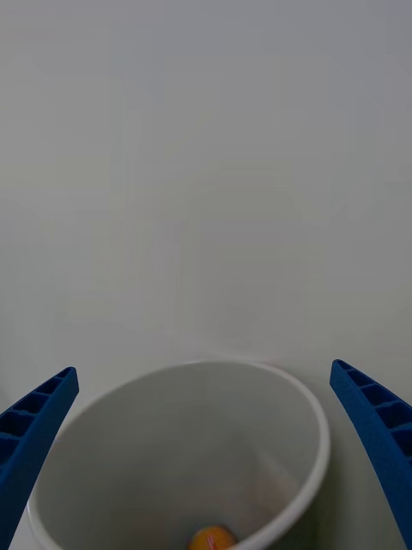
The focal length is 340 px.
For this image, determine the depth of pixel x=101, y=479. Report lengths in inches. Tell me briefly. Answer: The range from the camera to pixel x=101, y=479 is 10.8 inches.
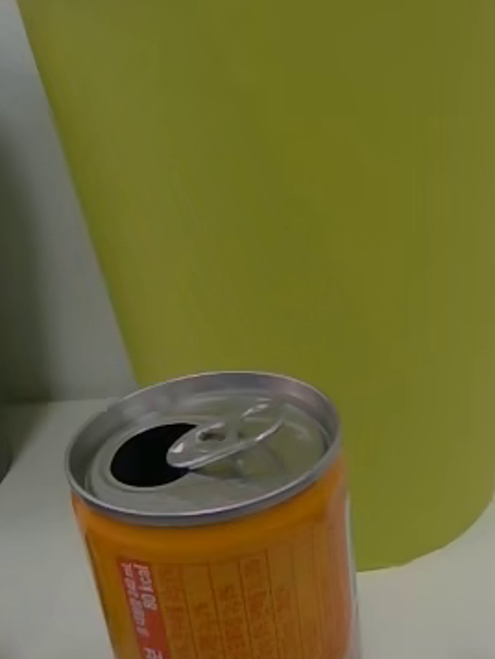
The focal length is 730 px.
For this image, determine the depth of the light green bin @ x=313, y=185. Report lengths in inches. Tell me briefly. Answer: The range from the camera to the light green bin @ x=313, y=185 is 8.6 inches.
